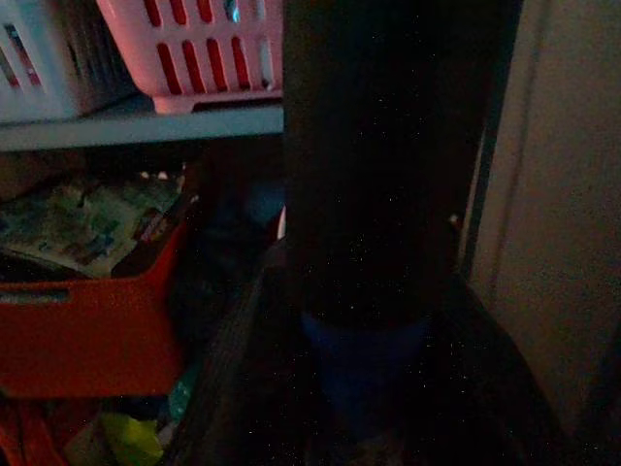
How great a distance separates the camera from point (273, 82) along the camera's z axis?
0.318 metres

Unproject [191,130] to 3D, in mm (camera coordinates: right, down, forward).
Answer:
(-101, -86, 336)

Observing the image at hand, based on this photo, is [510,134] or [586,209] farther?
[510,134]

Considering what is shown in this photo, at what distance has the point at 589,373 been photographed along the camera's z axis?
0.261 meters

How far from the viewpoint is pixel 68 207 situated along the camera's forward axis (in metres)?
0.541

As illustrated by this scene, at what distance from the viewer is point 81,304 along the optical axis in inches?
16.12

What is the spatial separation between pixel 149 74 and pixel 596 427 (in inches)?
16.12

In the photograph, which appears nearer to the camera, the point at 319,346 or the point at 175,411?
the point at 319,346

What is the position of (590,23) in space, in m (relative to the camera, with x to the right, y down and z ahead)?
(0.171, -0.126, 0.239)

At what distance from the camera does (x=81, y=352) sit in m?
0.457

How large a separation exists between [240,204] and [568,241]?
1.260ft

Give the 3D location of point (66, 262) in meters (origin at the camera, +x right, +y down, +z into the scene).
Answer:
(-0.282, 0.037, 0.457)

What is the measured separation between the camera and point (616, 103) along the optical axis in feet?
0.733

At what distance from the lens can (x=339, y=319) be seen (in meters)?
0.059

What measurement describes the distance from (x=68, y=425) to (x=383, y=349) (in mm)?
701

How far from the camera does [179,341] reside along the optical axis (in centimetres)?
48.2

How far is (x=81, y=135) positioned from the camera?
343mm

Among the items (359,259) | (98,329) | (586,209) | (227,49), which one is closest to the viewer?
(359,259)

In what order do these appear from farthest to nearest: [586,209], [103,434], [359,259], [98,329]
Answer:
[103,434], [98,329], [586,209], [359,259]

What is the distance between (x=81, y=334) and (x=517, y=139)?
1.573 ft

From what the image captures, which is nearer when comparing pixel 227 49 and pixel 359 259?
pixel 359 259

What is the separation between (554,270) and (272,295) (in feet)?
0.966
